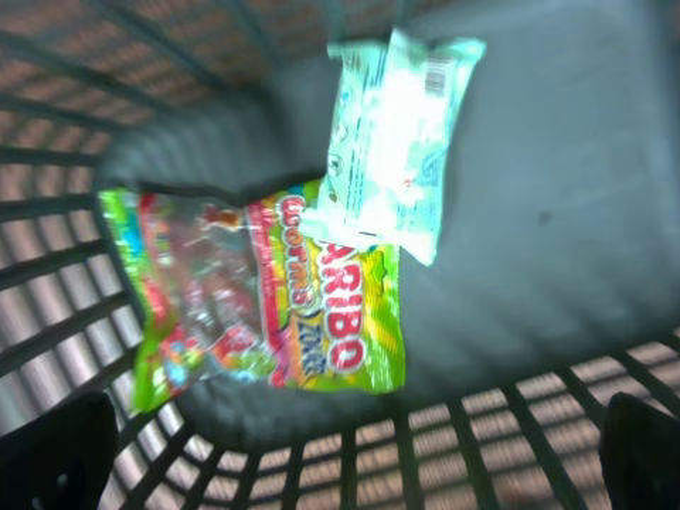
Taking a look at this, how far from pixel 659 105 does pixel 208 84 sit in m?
0.263

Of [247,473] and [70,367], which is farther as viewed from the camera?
[247,473]

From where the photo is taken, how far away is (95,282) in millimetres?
280

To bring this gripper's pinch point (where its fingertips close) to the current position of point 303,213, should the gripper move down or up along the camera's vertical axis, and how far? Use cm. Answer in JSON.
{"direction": "up", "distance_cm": 5.9}

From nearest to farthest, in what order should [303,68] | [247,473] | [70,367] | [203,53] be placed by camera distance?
[203,53]
[70,367]
[303,68]
[247,473]

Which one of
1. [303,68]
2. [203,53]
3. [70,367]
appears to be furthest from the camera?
[303,68]

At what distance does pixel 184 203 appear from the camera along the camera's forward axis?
28.4 cm

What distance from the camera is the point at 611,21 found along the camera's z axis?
263 millimetres

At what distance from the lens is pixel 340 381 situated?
29.5 centimetres

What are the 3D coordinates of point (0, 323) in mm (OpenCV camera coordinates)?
(-159, 32, 218)

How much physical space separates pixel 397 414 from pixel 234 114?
0.219 metres

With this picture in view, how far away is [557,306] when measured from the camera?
0.962 ft

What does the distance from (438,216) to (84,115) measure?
19.8cm

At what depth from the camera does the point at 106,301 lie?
28.4 cm

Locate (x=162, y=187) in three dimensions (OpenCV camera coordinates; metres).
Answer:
(-0.112, -0.042, 0.293)

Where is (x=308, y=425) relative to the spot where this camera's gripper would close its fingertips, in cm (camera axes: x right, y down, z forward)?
(-2.4, 8.4, 22.3)

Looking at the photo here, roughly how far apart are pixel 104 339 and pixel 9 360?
5.9cm

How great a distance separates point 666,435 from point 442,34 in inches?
10.21

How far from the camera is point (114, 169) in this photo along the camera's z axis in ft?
0.965

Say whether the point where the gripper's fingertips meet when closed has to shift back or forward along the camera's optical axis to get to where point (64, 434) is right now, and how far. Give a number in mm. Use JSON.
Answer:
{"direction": "back", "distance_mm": 25}

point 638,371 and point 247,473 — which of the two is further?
point 247,473

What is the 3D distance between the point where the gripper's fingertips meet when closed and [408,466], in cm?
18.6

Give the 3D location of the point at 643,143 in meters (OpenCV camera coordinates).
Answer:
(0.185, -0.068, 0.273)

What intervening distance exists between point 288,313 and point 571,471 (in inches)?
6.76

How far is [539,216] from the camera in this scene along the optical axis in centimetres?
28.5

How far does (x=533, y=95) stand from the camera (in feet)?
0.897
